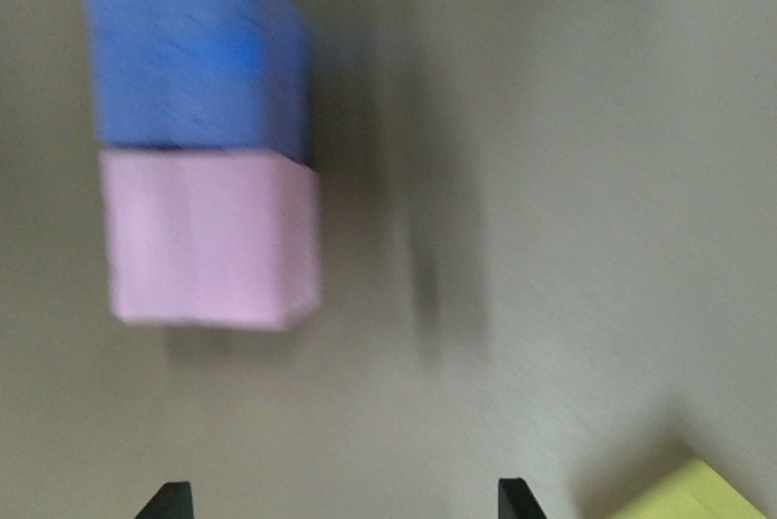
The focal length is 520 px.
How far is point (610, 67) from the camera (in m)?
0.210
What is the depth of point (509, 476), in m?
0.239
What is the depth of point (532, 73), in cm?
21.4
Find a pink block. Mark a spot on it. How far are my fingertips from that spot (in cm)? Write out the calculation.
Where the fingertips would meet: pixel (346, 486), depth ≈ 16.4 cm
Pink block: pixel (212, 231), depth ≈ 17.5 cm
Ahead = object depth − fingertip depth = 17.5 − 16.4 = 1.1 cm
Right of the fingertips ≈ -4.6 cm
Down from the fingertips ≈ -8.2 cm
Total distance = √(ahead² + right² + down²) = √(1.1² + (-4.6)² + (-8.2)²) = 9.5 cm
